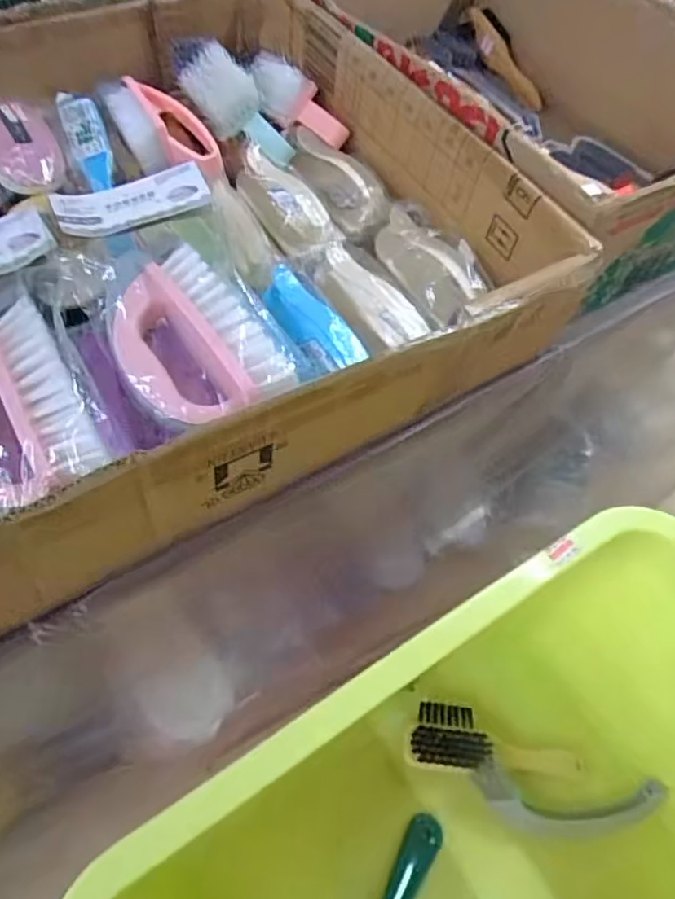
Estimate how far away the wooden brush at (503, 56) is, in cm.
80.3
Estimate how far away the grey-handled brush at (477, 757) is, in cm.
59.1
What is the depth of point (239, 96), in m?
0.616
